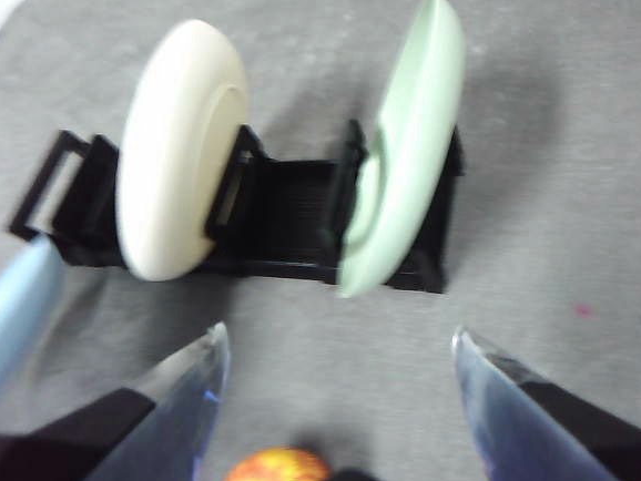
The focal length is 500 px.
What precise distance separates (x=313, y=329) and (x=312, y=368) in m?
0.031

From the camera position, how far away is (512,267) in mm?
359

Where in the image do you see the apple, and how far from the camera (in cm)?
(270,480), 29.1 cm

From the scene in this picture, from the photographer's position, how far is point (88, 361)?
46.3 cm

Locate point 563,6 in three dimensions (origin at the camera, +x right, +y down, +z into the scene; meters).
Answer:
(0.222, -0.214, 0.450)

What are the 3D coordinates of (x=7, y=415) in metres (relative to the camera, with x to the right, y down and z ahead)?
(-0.285, 0.159, 0.467)

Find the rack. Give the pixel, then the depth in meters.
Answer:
[284, 219], 0.455 meters

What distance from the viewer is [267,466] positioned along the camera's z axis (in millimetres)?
296

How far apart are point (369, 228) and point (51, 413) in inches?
12.71

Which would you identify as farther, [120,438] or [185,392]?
[185,392]

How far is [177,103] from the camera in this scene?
30.5 centimetres

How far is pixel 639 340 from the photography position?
30.7 centimetres

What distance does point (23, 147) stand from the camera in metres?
0.674

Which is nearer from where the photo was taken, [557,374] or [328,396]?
[557,374]

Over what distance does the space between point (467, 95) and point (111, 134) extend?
1.373ft

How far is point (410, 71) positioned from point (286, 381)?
0.253 m

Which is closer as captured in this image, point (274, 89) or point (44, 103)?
point (274, 89)

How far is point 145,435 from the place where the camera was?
0.087 metres

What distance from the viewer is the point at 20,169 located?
0.654m
